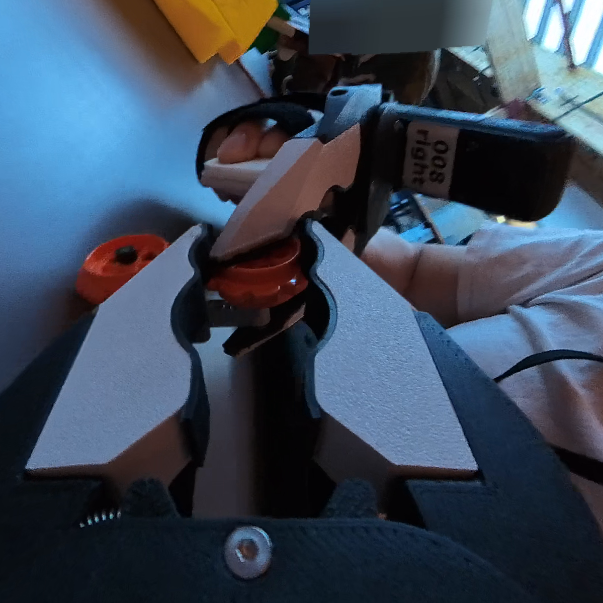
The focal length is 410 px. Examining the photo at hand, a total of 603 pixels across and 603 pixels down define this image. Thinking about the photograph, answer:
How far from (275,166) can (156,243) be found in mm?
52

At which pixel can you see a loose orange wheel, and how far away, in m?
[117,264], 0.136 m

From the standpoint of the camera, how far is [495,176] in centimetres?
20.7

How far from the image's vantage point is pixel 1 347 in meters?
0.114

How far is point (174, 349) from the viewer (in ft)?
0.273

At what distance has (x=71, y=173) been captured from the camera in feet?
0.562

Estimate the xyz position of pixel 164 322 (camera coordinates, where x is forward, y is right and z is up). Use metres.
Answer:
(0.090, -0.031, -0.004)

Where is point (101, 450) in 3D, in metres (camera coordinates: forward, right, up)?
(0.065, -0.033, -0.024)

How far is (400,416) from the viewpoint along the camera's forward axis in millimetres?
75

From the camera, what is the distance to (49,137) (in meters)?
0.168

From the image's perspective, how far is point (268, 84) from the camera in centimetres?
73.6

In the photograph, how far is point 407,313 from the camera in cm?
9.7

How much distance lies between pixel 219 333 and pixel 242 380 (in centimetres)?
2.9

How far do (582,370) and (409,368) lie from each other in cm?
26.9
